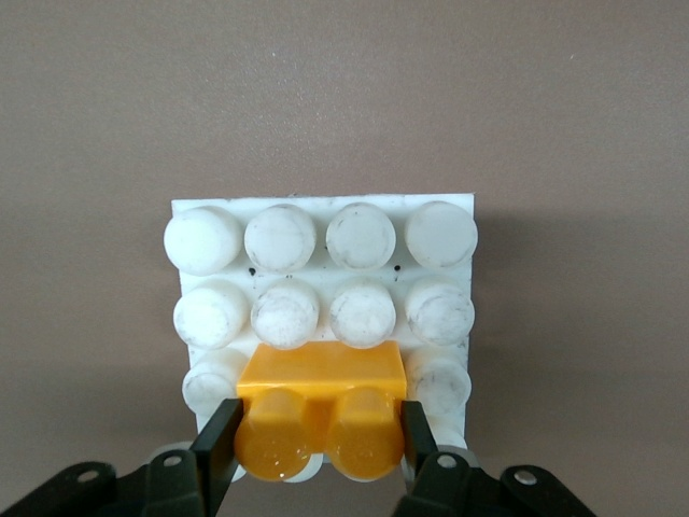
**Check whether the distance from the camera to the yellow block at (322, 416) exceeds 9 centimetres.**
yes

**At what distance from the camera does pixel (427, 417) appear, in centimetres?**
18.2 centimetres

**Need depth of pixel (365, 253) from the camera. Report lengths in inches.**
6.2 inches

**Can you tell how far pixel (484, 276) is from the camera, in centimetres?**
18.8 centimetres

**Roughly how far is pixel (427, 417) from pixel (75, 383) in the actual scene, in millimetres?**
169 millimetres

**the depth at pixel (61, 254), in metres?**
0.183 metres

